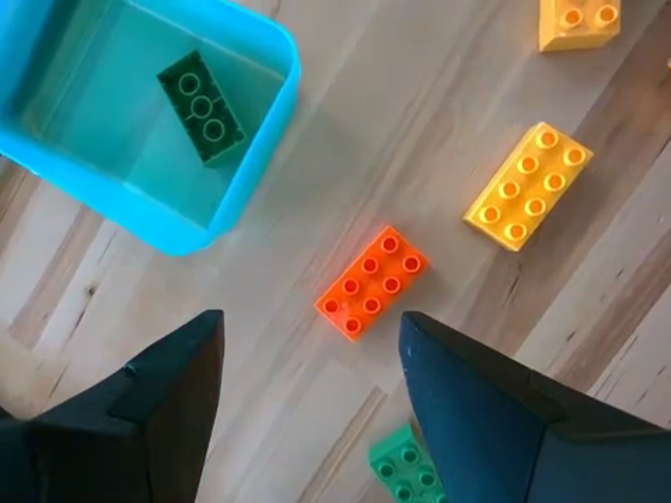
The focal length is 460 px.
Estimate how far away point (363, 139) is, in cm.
27.7
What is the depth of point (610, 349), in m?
0.256
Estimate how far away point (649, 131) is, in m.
0.248
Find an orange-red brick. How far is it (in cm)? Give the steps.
Pixel: (371, 283)
Edge pixels: (332, 323), (410, 242)
Size in pixels = sqrt((410 - 332)^2 + (323 - 242)^2) = 112 px
True size ≈ 6.4 cm
Depth = focal length * true size / size in pixels = 460 * 6.4 / 112 = 26.3 cm
